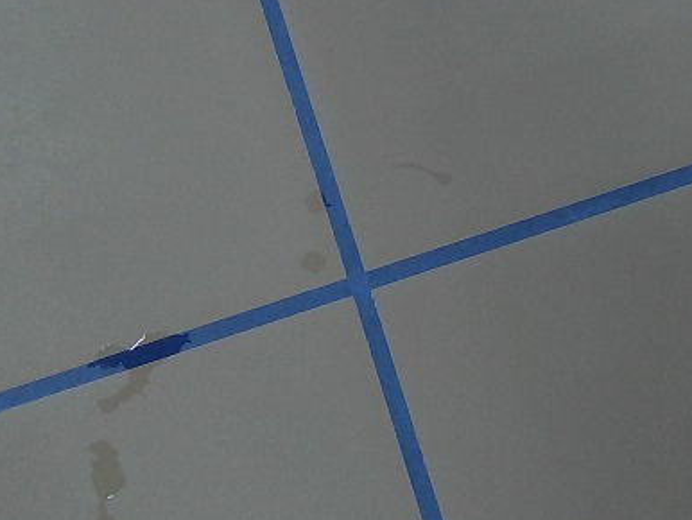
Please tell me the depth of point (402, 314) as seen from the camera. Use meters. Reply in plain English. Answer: The z-distance from the camera to point (402, 314) is 0.44 metres.
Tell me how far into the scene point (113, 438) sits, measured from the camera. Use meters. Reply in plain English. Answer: The picture puts point (113, 438) at a depth of 0.47 metres.
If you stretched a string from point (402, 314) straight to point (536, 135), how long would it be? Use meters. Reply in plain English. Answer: From point (402, 314) to point (536, 135) it is 0.12 metres.
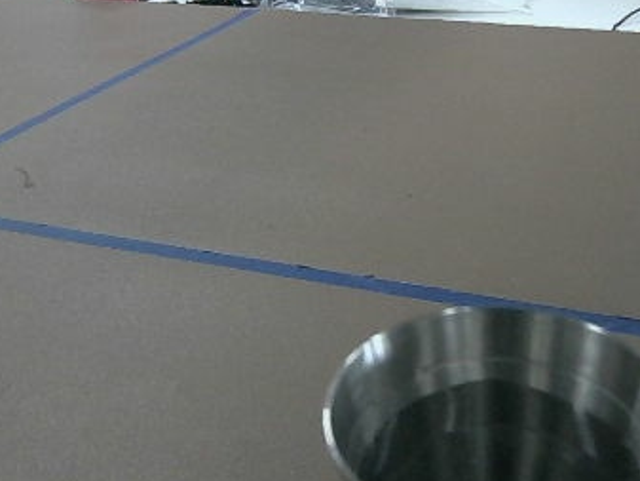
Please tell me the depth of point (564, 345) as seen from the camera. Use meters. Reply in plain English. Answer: The z-distance from the camera to point (564, 345) is 0.13 metres.
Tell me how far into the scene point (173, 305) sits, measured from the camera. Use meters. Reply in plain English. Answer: The picture puts point (173, 305) at a depth of 0.37 metres.
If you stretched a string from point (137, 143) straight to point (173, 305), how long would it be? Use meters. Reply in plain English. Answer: From point (137, 143) to point (173, 305) it is 0.18 metres.
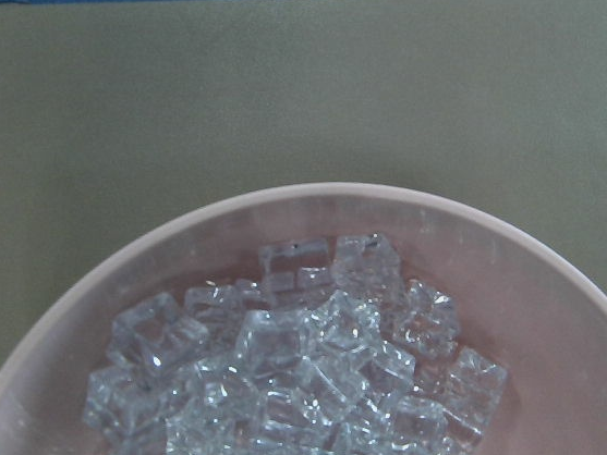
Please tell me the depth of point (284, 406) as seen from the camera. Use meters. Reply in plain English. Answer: The z-distance from the camera to point (284, 406) is 0.18 metres.
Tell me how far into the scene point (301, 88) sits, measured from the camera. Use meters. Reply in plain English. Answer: The picture puts point (301, 88) at a depth of 0.24 metres.
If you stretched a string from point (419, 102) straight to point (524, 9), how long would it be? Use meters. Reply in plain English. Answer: From point (419, 102) to point (524, 9) it is 0.07 metres.
